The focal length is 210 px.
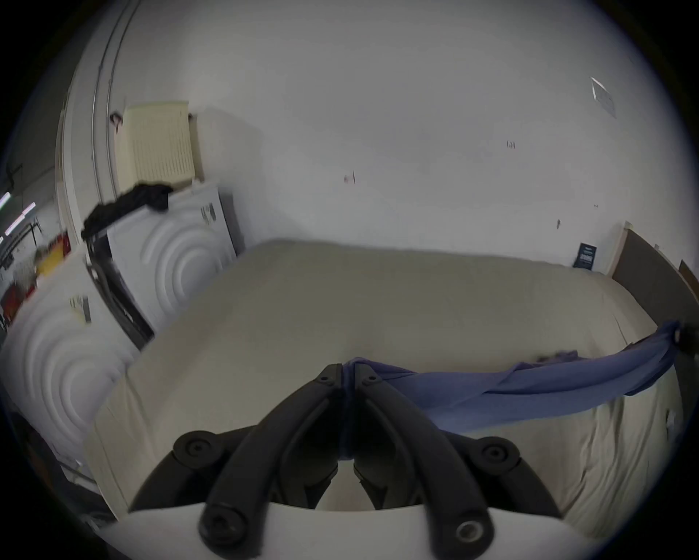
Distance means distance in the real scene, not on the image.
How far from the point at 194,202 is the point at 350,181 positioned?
25.29 inches

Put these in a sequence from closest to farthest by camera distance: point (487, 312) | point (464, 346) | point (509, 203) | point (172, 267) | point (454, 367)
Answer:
1. point (454, 367)
2. point (464, 346)
3. point (487, 312)
4. point (172, 267)
5. point (509, 203)

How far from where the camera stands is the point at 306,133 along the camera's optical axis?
26.74 inches

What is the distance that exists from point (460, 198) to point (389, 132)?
1.206 feet

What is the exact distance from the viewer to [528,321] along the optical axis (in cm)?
40.1

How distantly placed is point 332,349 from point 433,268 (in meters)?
0.43

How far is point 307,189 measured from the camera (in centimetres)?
81.4

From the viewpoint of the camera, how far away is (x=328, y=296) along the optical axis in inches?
21.26

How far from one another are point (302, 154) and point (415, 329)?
2.529ft

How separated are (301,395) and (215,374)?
0.39 metres

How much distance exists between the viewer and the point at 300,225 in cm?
91.6

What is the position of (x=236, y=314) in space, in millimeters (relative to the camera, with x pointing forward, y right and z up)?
(483, -297, -88)

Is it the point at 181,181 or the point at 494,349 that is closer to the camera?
the point at 494,349

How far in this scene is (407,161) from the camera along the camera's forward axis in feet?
2.19

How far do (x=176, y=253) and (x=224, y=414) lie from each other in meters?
0.63

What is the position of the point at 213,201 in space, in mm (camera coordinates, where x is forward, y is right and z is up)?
(743, -601, 349)

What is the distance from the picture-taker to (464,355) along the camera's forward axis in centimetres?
35.5

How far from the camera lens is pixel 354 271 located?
0.64 meters

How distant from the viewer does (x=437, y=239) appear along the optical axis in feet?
2.62

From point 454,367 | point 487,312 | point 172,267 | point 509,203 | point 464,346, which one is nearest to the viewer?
point 454,367

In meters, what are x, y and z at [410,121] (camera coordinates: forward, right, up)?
(0.580, 0.217, 0.575)

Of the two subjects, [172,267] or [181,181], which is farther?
[181,181]
